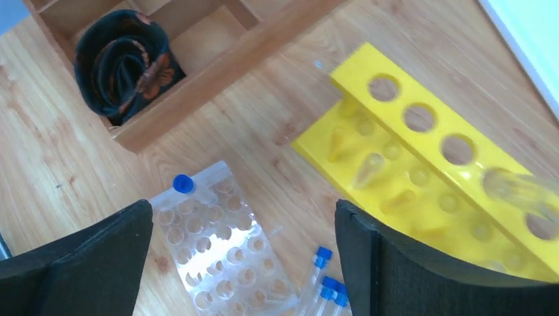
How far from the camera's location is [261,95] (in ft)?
1.150

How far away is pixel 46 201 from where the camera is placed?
13.03 inches

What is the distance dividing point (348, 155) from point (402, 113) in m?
0.081

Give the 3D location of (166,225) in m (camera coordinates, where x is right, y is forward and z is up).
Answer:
(-0.106, 0.315, -0.063)

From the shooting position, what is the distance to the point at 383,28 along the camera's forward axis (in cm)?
36.4

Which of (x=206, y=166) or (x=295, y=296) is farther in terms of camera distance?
(x=206, y=166)

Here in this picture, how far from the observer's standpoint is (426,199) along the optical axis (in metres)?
0.299

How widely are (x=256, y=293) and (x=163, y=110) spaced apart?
7.22 inches

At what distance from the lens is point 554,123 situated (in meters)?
0.326

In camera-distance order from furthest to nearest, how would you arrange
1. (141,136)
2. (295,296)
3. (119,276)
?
1. (141,136)
2. (295,296)
3. (119,276)

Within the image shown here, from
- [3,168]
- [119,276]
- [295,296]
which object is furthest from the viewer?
[3,168]

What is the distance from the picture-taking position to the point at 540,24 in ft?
1.148

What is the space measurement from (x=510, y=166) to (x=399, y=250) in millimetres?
180

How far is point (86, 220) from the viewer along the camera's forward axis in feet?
1.062

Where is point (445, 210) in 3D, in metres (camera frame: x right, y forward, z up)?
(0.138, 0.296, -0.044)

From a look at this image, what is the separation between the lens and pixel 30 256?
8.2 centimetres

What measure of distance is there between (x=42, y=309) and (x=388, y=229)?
94mm

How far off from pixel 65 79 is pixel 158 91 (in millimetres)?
155

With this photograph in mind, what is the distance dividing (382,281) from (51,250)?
3.50 inches

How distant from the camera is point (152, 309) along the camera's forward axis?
298 mm

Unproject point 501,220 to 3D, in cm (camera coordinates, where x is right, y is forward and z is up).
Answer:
(13.6, 21.9, -3.8)

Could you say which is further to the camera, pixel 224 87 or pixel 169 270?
pixel 224 87

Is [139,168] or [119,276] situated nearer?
[119,276]
